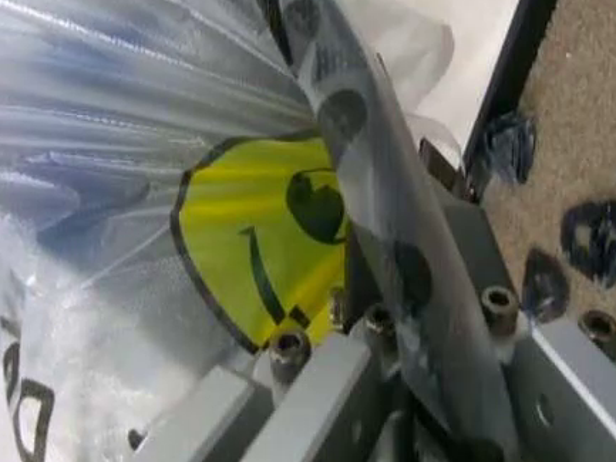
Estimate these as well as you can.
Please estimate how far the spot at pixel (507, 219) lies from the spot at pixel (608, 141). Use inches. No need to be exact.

I'd say 5in.

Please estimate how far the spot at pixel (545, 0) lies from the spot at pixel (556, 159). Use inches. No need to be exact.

I'd say 5in.

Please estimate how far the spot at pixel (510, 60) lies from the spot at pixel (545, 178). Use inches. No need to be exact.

I'd say 4in.

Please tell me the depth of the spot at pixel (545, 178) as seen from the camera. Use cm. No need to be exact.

Its depth is about 48cm.

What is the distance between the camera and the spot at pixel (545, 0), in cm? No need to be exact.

The spot at pixel (545, 0) sits about 46cm away.

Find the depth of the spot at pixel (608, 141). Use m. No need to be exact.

Its depth is about 0.42m.

